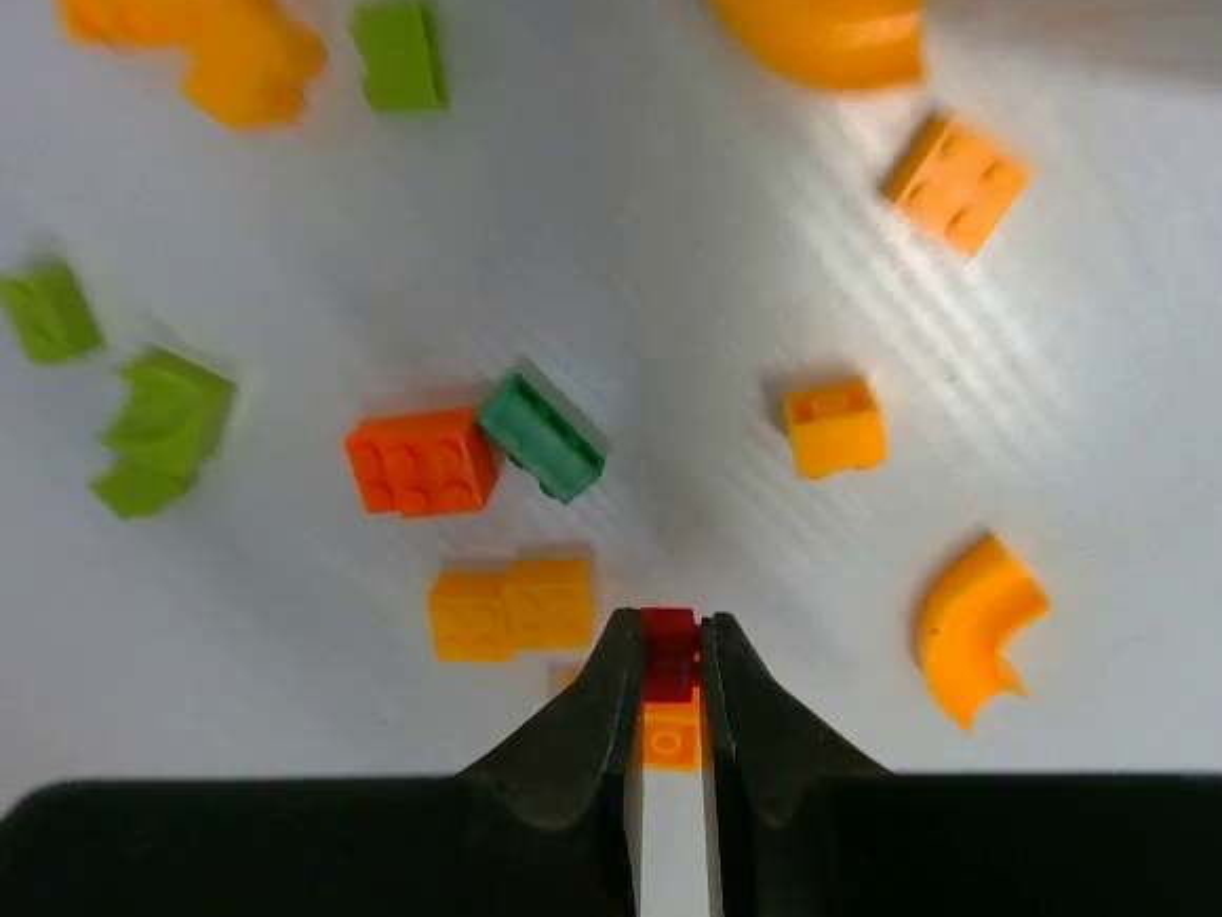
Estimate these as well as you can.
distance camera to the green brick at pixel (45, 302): 14.1 cm
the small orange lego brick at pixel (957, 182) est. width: 1.8 cm
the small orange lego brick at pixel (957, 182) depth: 12.7 cm
